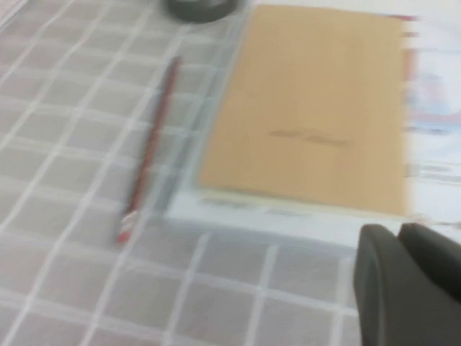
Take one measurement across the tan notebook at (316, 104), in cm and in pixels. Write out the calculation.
Real size ≈ 13.7 cm
Edge pixels: (225, 92), (403, 117)
Size in pixels = √((403 - 225)² + (117 - 92)²) = 180 px
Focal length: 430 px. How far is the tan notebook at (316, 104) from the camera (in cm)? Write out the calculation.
Depth = focal length · real size / size in pixels = 430 · 13.7 / 180 = 32.7 cm
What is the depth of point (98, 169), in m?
0.345
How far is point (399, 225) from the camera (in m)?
0.283
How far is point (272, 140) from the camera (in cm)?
31.5
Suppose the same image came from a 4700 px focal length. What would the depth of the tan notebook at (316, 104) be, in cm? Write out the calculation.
Depth = focal length · real size / size in pixels = 4700 · 13.7 / 180 = 357.7 cm
